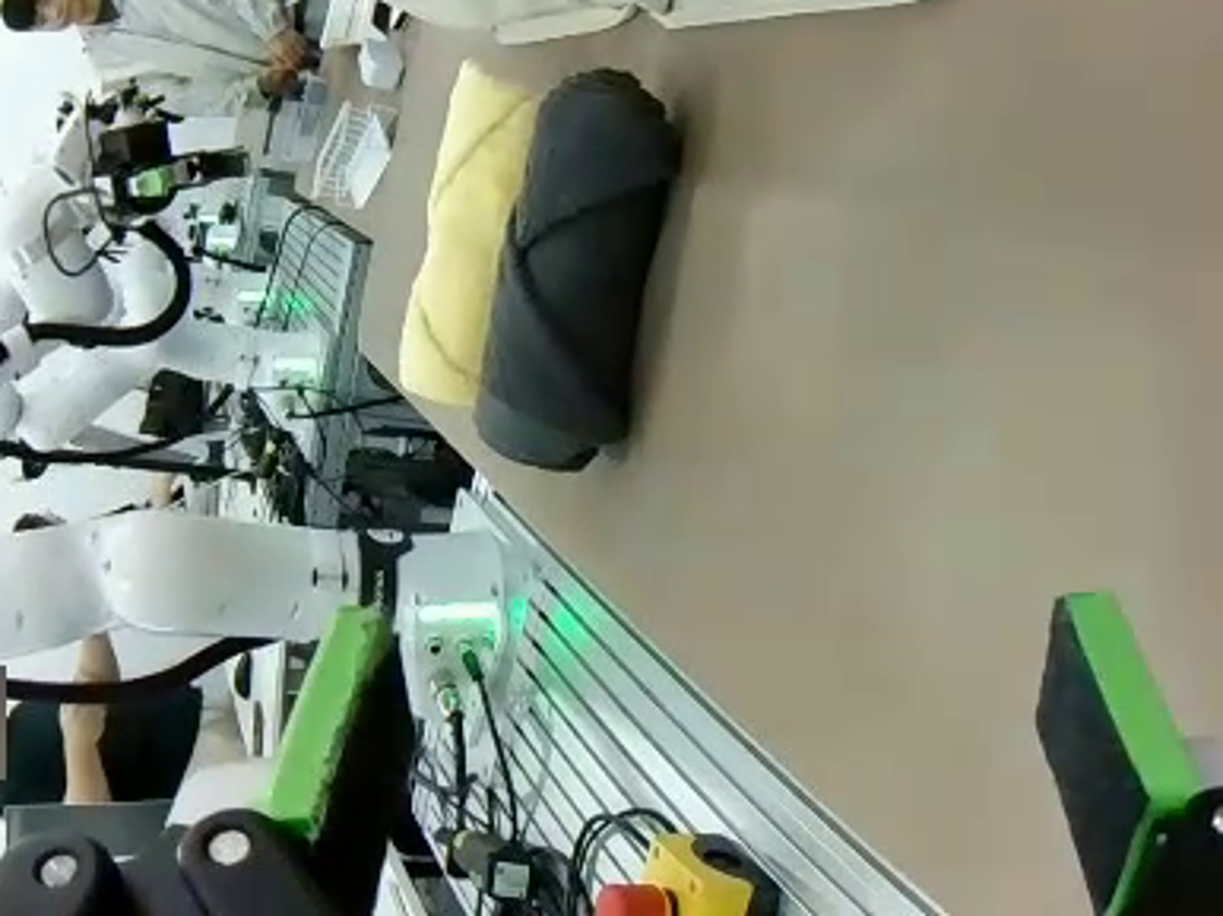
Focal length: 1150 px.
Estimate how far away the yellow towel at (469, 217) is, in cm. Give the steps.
Real size ≈ 21.1 cm
Opposite edges: (431, 397), (499, 81)
Apparent size = √((499 - 431)² + (397 - 81)²) = 323 px
Distance from the camera = focal length · real size / apparent size = 1150 · 21.1 / 323 = 75.1 cm
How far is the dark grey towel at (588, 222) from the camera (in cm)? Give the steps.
Real size ≈ 20.7 cm
Opposite edges: (541, 467), (617, 75)
Apparent size = √((617 - 541)² + (467 - 75)²) = 399 px
Distance from the camera = focal length · real size / apparent size = 1150 · 20.7 / 399 = 59.7 cm
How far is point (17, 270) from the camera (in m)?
0.986
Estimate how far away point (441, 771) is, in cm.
112.2
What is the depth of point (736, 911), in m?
0.659
